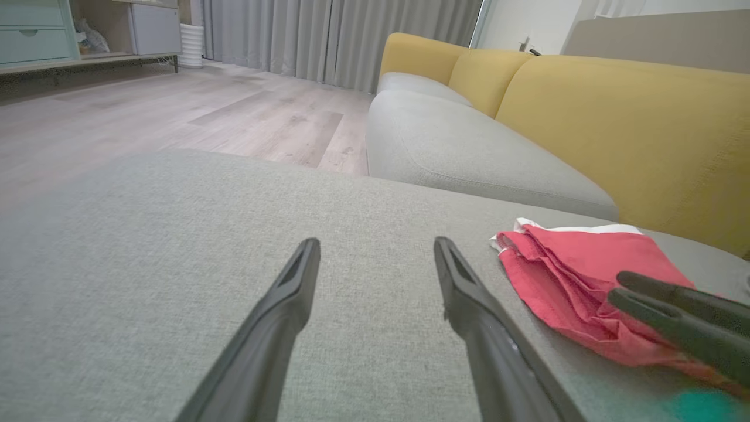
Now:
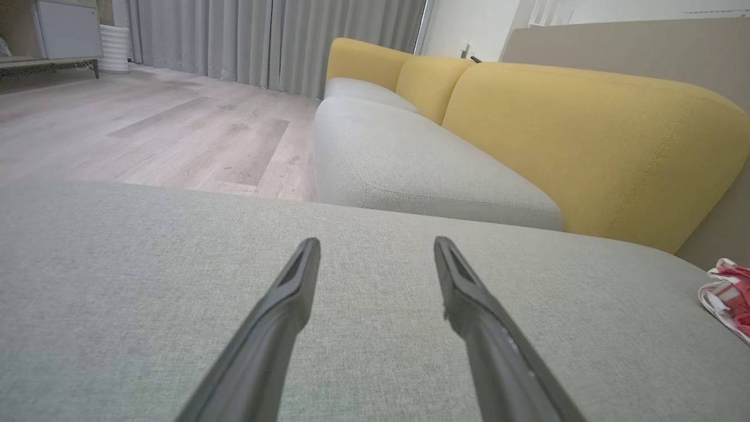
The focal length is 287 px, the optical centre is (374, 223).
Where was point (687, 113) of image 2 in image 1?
out of view
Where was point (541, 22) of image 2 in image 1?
[609, 13]
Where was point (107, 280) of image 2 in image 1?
[240, 211]
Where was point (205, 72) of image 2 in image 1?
[267, 68]
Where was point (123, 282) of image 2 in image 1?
[251, 214]
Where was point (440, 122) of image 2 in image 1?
[494, 115]
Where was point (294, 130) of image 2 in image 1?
[347, 122]
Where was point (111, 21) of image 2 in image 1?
[189, 20]
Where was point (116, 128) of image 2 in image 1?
[195, 116]
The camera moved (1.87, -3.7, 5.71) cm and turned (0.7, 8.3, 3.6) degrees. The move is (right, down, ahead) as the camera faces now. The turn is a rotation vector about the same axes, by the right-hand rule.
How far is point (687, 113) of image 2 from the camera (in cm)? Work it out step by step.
Same point in image 1: out of view, so can't triangulate
Depth ~ 54.8 cm
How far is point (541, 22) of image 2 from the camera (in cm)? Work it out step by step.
Same point in image 1: (609, 13)
Lens distortion: too large to triangulate
Depth ~ 152.1 cm
